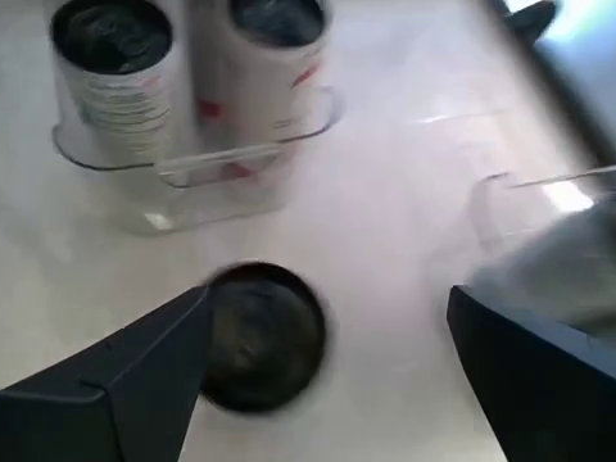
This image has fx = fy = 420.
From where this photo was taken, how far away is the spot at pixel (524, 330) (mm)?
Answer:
78 millimetres
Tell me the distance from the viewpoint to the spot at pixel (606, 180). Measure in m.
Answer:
0.439 metres
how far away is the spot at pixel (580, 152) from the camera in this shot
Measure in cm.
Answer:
45.1 centimetres
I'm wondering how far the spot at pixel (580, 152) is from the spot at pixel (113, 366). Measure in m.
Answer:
0.514 metres
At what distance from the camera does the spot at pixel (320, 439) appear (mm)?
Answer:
279 millimetres
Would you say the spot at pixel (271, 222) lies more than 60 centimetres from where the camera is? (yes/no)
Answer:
No
